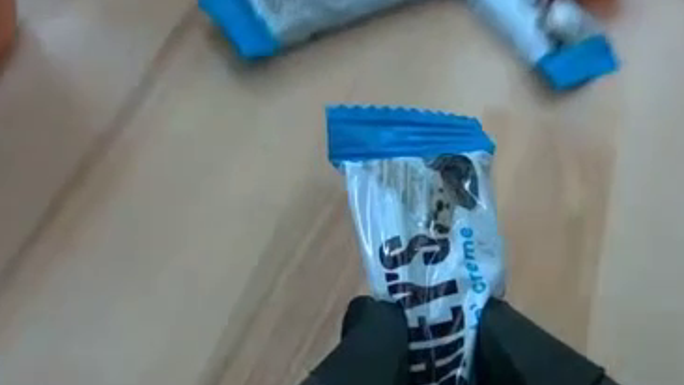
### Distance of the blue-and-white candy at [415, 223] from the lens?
about 10.5 centimeters

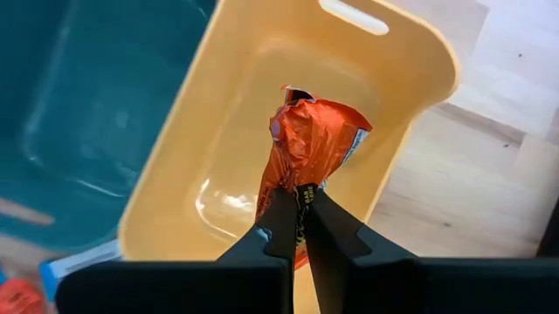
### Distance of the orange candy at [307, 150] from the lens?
about 9.7 centimeters

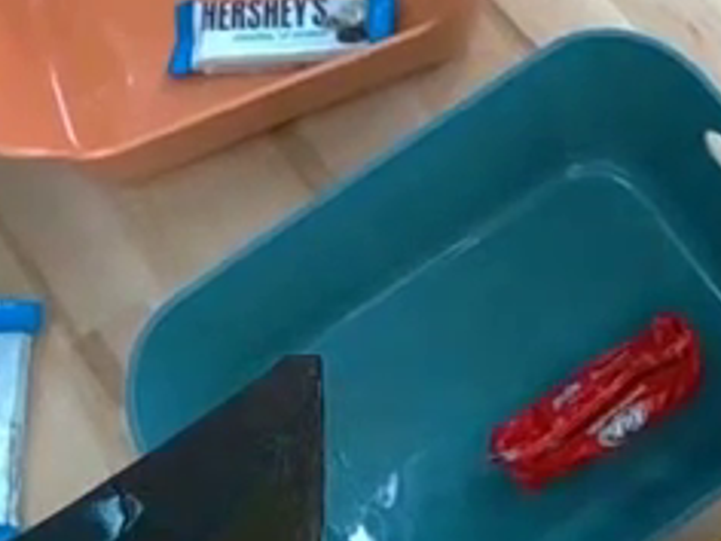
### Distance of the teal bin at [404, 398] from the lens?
about 36.5 centimeters

